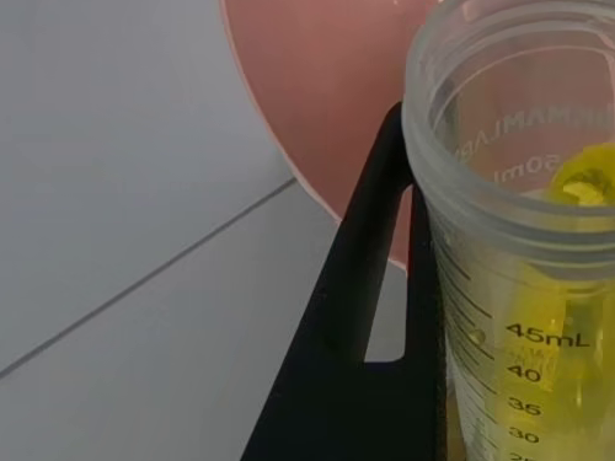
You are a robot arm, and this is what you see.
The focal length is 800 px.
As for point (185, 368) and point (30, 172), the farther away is point (185, 368).
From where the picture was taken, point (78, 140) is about 342 millimeters away.
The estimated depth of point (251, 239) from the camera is 460 millimeters.
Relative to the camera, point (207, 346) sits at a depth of 478 millimeters.
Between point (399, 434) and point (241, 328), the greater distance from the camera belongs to point (241, 328).
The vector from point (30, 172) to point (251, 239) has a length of 150 millimeters.
